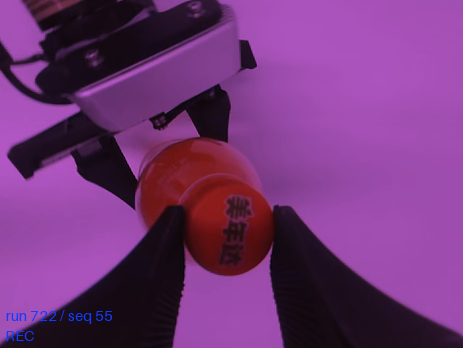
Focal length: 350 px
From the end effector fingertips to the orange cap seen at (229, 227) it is 0.015 metres.
